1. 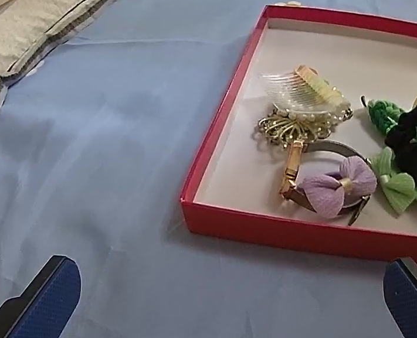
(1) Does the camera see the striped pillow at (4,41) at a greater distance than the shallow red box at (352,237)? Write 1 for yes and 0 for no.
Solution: 1
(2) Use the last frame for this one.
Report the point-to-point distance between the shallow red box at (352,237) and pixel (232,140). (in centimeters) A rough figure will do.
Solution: 12 cm
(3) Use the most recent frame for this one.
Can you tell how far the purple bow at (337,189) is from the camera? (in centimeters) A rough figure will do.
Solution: 20 cm
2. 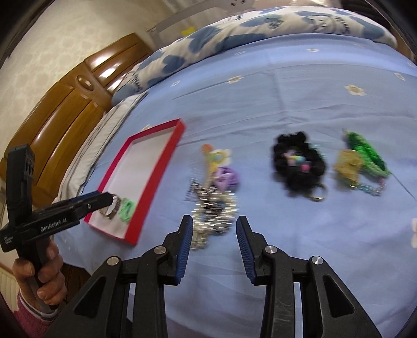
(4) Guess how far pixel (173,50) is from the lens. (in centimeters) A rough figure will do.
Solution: 68 cm
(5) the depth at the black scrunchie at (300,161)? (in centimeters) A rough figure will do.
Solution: 17 cm
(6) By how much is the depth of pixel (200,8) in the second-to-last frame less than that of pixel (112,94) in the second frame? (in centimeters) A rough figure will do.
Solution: 50 cm
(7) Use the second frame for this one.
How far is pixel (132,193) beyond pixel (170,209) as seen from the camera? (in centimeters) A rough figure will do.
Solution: 7 cm
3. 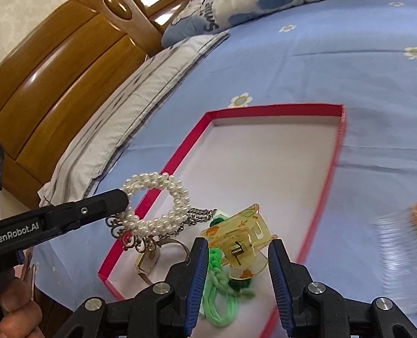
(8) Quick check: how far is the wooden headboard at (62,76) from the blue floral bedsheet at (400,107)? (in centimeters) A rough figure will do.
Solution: 101 cm
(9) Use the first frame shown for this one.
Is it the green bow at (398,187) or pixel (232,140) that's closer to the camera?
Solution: the green bow at (398,187)
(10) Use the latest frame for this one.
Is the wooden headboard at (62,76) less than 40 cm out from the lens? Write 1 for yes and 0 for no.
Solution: 0
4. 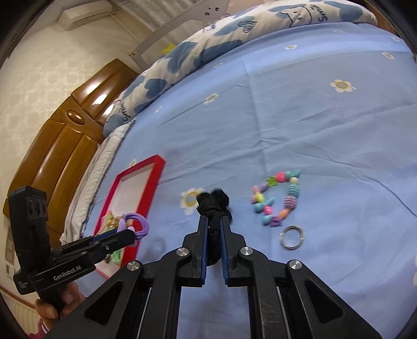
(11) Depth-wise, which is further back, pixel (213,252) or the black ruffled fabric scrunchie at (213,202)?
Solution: the black ruffled fabric scrunchie at (213,202)
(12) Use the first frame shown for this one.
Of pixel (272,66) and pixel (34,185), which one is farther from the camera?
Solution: pixel (272,66)
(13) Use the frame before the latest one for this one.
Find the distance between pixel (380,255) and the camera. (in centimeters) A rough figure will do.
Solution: 13 cm
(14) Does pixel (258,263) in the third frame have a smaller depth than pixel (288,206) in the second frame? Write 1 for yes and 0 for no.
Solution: 1
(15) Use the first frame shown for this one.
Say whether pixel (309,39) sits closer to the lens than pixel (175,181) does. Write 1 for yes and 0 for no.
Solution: 0
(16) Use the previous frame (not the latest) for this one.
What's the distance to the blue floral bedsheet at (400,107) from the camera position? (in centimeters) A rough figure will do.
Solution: 19 cm
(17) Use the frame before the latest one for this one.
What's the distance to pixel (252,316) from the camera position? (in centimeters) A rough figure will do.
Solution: 15 cm
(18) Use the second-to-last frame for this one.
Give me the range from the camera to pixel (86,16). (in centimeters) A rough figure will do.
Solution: 74 cm
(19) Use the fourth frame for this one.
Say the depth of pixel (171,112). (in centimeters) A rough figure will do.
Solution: 51 cm
